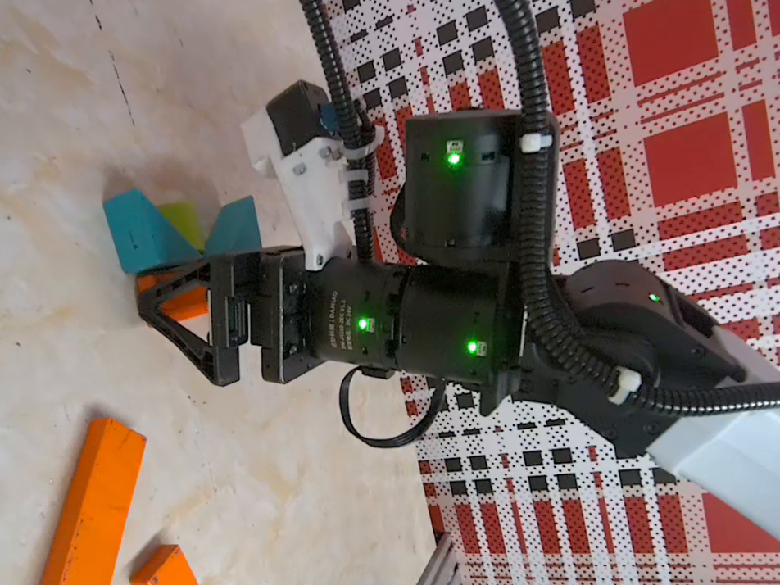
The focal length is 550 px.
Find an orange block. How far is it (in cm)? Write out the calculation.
Position in the image: (82, 562)
Opposite edges: (62, 510), (123, 529)
Size in pixels = √((123 − 62)² + (529 − 510)²) = 64 px
True size ≈ 3.0 cm
Distance = focal length × true size ÷ size in pixels = 550 × 3.0 ÷ 64 = 25.8 cm
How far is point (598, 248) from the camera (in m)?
0.588
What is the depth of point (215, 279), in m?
0.284
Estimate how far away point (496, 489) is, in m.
0.694
